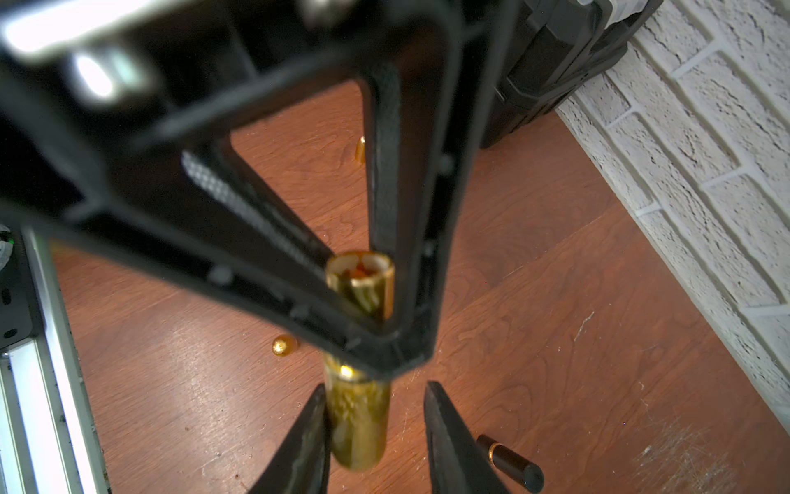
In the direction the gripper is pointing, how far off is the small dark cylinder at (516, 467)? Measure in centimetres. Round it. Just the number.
7
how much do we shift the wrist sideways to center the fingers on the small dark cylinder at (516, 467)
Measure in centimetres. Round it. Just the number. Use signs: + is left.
-12
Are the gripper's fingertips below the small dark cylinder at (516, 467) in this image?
no
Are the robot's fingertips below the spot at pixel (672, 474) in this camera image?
no
